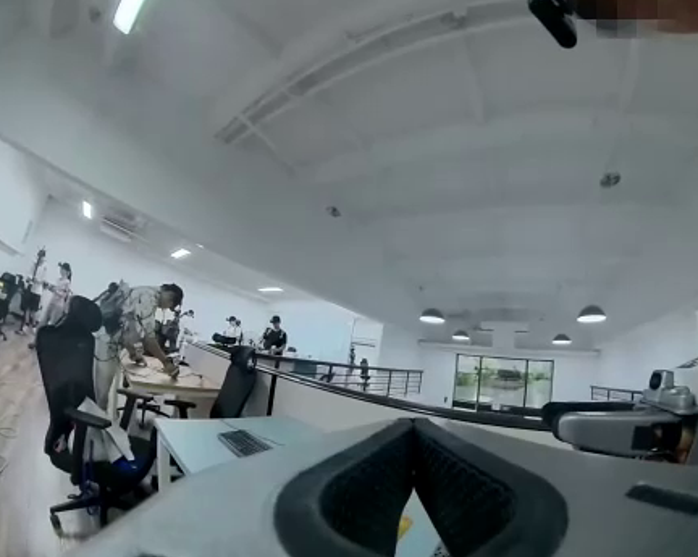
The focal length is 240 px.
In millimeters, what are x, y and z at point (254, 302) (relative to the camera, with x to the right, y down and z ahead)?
(-2409, 585, 6205)

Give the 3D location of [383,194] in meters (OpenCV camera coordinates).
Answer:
(0.492, -1.281, 3.597)

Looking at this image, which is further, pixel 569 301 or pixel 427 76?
pixel 569 301

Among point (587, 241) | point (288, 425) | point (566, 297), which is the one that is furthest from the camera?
point (566, 297)

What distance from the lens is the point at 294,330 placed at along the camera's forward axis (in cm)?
603.3

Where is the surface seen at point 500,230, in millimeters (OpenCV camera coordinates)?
(2422, -850, 3455)

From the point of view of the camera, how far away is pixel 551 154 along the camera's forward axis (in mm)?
1986

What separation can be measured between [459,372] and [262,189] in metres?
5.584

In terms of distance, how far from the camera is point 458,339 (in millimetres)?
5468

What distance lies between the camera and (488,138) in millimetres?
2182

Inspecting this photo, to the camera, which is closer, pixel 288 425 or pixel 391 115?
pixel 288 425

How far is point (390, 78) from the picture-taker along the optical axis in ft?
6.381

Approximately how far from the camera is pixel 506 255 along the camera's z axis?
3.957 metres

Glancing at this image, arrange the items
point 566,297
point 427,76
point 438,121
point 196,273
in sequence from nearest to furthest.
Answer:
point 427,76 < point 438,121 < point 566,297 < point 196,273

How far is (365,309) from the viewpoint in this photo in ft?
17.137

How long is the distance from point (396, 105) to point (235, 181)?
7.182ft

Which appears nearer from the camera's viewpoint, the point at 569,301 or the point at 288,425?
the point at 288,425

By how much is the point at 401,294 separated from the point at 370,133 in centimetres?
414.4

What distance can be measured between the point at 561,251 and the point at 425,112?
339.0 centimetres

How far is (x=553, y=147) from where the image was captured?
6.263 feet

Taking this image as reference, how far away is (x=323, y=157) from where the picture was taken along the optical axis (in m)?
3.169

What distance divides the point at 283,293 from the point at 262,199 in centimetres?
309.2

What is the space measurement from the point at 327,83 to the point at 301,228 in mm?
2262
